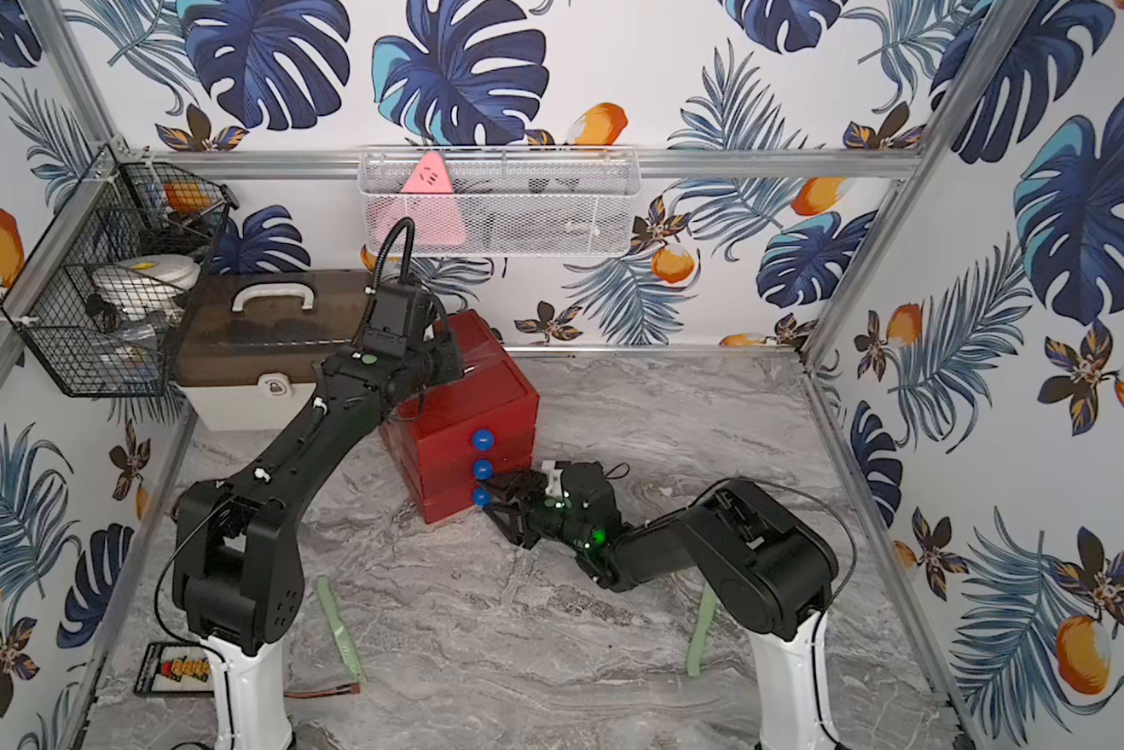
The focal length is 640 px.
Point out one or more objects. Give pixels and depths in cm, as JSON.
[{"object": "red top drawer blue knob", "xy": [489, 433], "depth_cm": 87.1}, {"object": "red middle drawer blue knob", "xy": [491, 461], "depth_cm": 92.7}, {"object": "white item in basket", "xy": [153, 288], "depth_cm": 81.7}, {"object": "pink triangle sign", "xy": [431, 179], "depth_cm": 90.1}, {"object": "red black cable", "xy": [352, 687], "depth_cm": 84.9}, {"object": "brown lid white storage box", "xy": [252, 351], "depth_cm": 98.9}]
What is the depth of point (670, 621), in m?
0.91
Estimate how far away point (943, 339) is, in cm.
92.3
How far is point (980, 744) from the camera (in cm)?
84.5
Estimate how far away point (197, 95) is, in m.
0.89
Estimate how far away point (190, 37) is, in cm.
83.0
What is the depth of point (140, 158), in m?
0.93
